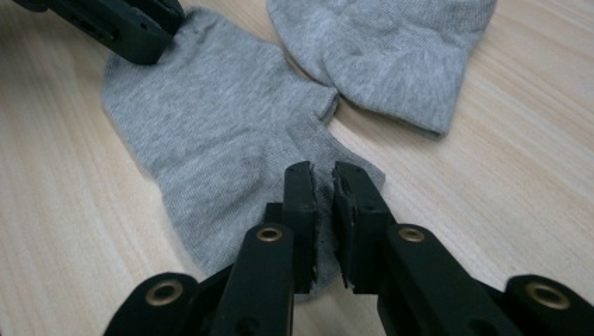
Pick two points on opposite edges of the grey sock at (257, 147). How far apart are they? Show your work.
Actual size ≈ 7.4 cm
Opposite edges: (164, 202), (335, 103)
Size in pixels = √((335 − 164)² + (202 − 103)²) = 198 px
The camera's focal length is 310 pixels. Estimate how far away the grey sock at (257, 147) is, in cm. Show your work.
Depth = focal length × actual size ÷ size in pixels = 310 × 7.4 ÷ 198 = 11.6 cm
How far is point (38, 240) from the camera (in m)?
0.118
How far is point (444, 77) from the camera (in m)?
0.128
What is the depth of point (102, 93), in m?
0.141
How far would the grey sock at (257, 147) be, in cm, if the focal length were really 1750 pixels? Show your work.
Depth = focal length × actual size ÷ size in pixels = 1750 × 7.4 ÷ 198 = 65.4 cm
